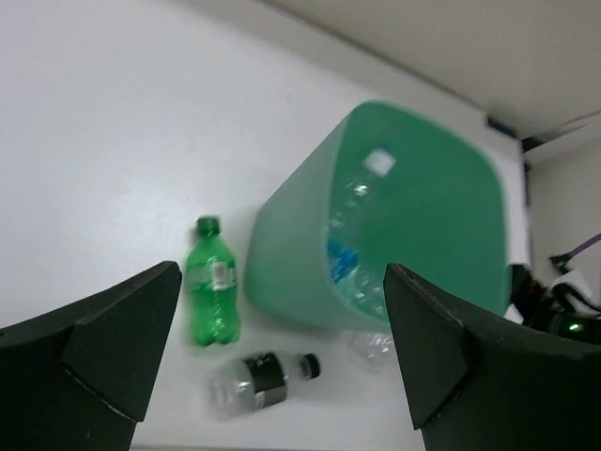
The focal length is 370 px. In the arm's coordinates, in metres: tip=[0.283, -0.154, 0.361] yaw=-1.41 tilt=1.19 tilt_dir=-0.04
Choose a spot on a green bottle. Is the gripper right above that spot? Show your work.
Green bottle: at (211, 282)
Where the gripper would land: (163, 308)
Error right in the picture ≈ 0.044 m
Error up in the picture ≈ 0.029 m
Picture right, in the arm's axes = (cos(yaw), sin(yaw)) = (cos(-1.41), sin(-1.41)) = (0.160, -0.987)
Picture up, in the arm's axes = (-sin(yaw), cos(yaw)) = (0.987, 0.160)
Move = error right · picture right + error up · picture up = 0.044 · (0.160, -0.987) + 0.029 · (0.987, 0.160) = (0.036, -0.039) m
Target = tip + move = (0.283, -0.154) + (0.036, -0.039) = (0.319, -0.193) m
Distance to move = √(0.036² + (-0.039)²) = 0.053 m
Lined up (within 0.02 m)? 0.053 ≥ 0.02, so no
